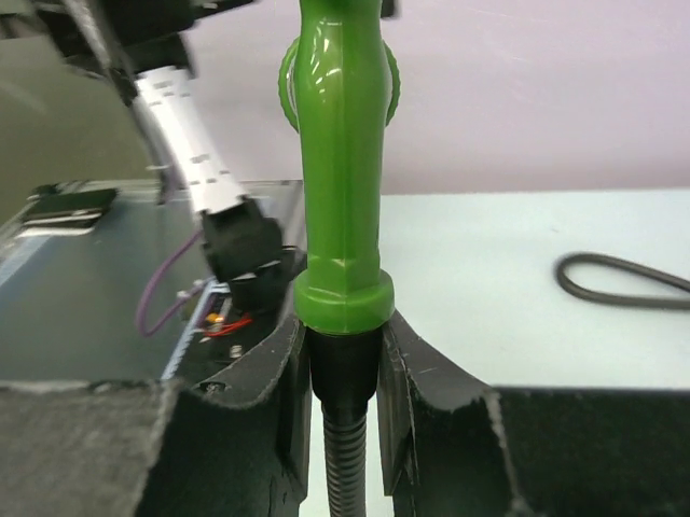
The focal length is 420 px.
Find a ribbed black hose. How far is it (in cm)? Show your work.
Position in the image: (343, 431)
Edges: (326, 462), (364, 462)
Size in the image = 364 - 326 = 38 px
Actual size ≈ 1.2 cm
Distance = focal length · actual size / size in the image = 420 · 1.2 / 38 = 13.3 cm
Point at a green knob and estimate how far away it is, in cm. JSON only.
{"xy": [339, 74], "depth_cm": 8.5}
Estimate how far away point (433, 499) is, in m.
0.065
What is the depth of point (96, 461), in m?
0.031
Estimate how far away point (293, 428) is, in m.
0.087
